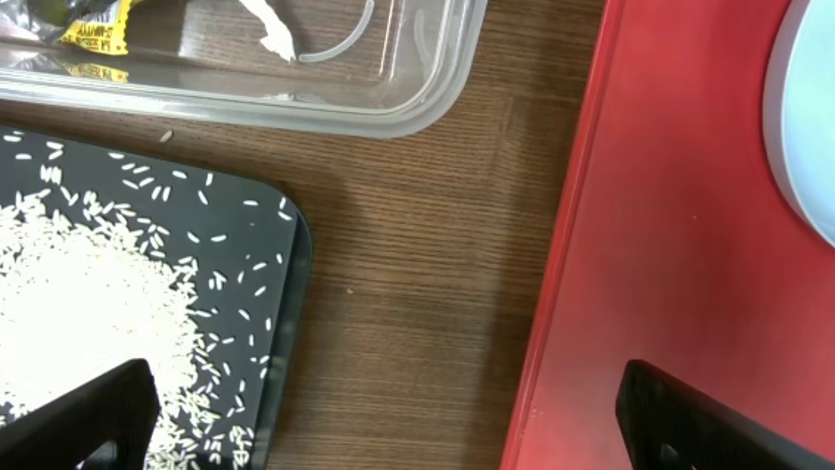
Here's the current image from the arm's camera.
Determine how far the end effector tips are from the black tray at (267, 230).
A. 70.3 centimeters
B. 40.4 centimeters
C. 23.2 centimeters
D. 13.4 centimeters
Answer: D.
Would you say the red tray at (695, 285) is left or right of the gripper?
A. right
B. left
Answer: A.
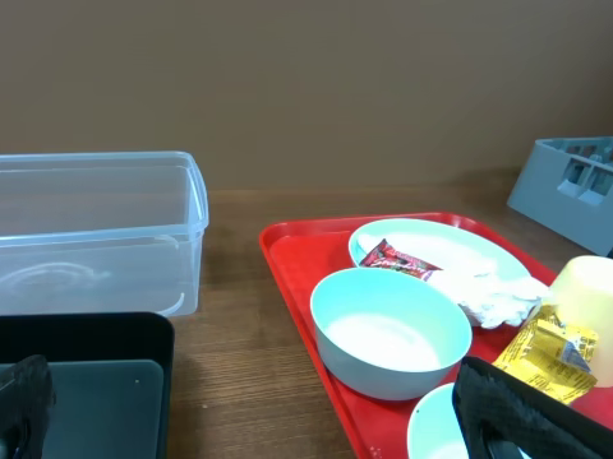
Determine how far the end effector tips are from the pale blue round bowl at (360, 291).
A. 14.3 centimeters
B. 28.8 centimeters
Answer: B.
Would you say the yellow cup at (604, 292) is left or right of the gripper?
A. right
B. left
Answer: A.
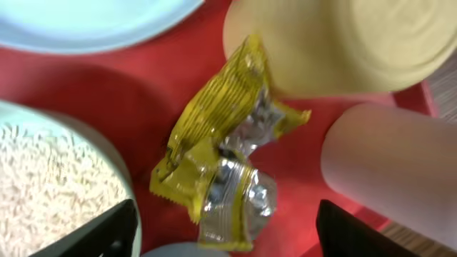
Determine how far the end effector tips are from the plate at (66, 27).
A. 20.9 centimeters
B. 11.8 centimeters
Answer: B.
